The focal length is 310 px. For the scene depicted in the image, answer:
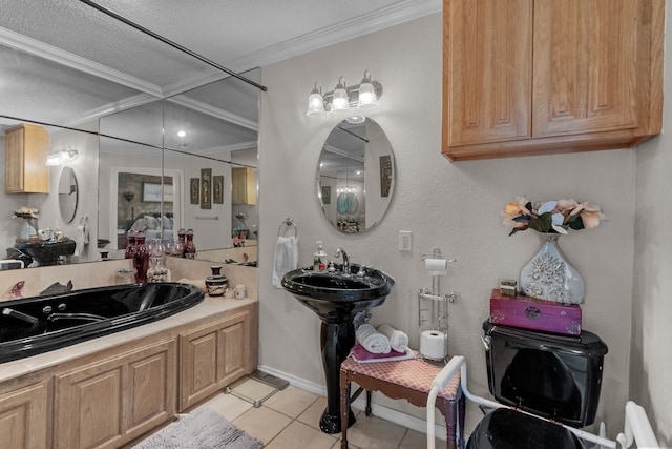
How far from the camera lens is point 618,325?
57.4 inches

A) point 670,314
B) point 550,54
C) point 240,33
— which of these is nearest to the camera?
point 670,314

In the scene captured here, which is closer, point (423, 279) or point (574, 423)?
point (574, 423)

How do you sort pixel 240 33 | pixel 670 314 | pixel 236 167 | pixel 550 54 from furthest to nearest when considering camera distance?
pixel 236 167, pixel 240 33, pixel 550 54, pixel 670 314

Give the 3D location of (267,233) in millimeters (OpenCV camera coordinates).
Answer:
(-566, 78, 2588)

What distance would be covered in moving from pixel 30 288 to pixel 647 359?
11.8 feet

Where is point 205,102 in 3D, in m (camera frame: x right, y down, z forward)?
(-1.23, -1.14, 2.95)

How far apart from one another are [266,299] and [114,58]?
233 cm

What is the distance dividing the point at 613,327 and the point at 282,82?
257cm

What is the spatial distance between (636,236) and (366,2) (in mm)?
1894

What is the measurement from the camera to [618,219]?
4.76 ft

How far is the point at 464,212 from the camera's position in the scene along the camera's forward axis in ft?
5.90

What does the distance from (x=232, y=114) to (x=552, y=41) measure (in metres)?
2.42

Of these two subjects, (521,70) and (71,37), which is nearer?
(521,70)

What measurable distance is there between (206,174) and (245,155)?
51 cm

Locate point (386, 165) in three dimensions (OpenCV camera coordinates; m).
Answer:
(0.33, -0.39, 2.07)

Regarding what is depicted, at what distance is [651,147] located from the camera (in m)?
1.24

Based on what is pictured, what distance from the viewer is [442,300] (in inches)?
70.9

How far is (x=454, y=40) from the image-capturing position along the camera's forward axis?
151 cm

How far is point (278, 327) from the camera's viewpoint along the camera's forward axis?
2.52 meters

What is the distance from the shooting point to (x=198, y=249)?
3025 mm

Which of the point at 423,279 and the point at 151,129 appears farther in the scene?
the point at 151,129

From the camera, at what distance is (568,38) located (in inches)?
50.9
